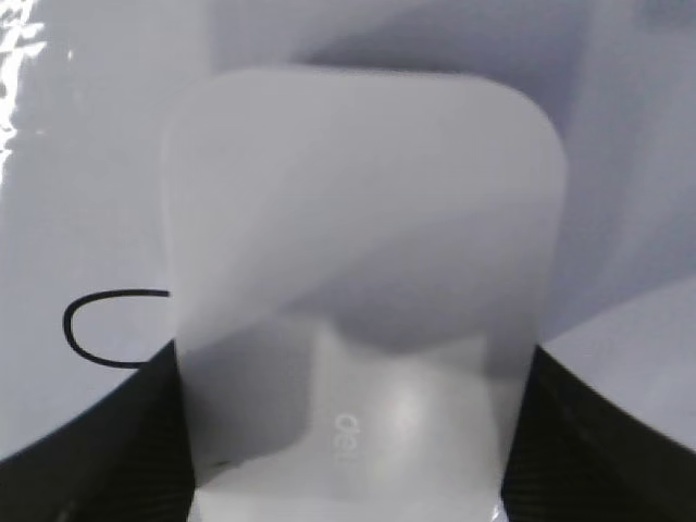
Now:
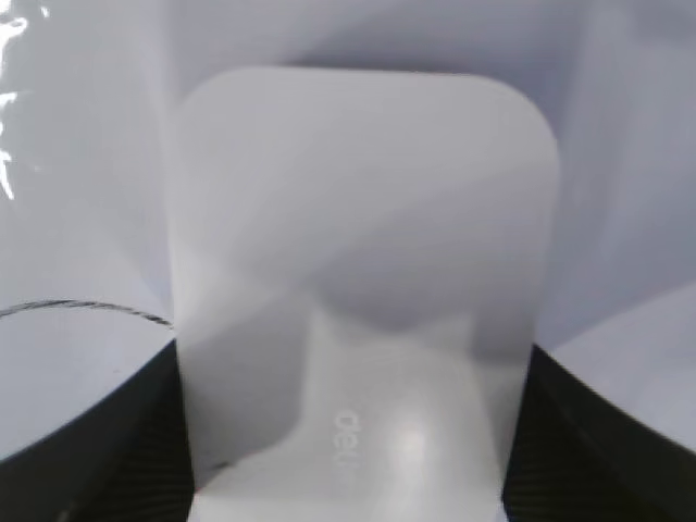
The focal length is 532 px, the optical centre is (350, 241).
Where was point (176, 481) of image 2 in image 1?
on the gripper
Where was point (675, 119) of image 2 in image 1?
out of view
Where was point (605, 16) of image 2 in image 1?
out of view
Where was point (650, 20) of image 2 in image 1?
out of view
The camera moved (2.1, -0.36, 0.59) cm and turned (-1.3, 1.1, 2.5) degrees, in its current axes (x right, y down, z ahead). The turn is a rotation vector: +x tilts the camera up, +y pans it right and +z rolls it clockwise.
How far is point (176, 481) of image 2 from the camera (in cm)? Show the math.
Same point in image 1: it moves with the camera, so can't triangulate
Depth ≈ 9.2 cm
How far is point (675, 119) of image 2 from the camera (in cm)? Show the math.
Same point in image 1: out of view, so can't triangulate
Depth ≈ 10.4 cm
